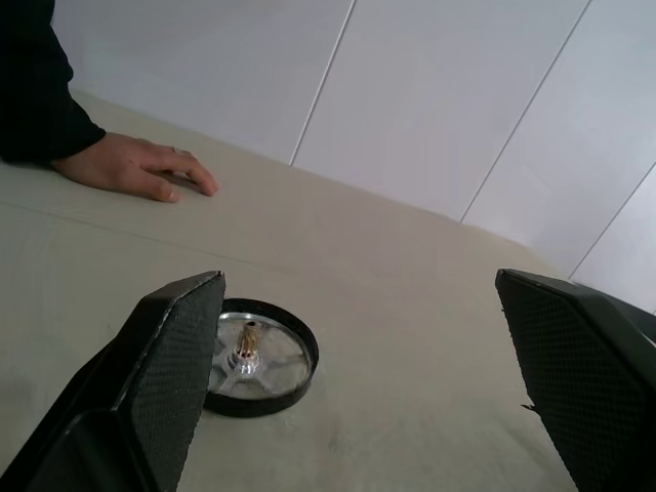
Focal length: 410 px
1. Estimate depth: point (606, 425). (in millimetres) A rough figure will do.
65 mm
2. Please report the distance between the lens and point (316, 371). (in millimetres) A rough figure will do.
267 mm
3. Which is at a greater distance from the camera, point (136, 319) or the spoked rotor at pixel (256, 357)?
The spoked rotor at pixel (256, 357)
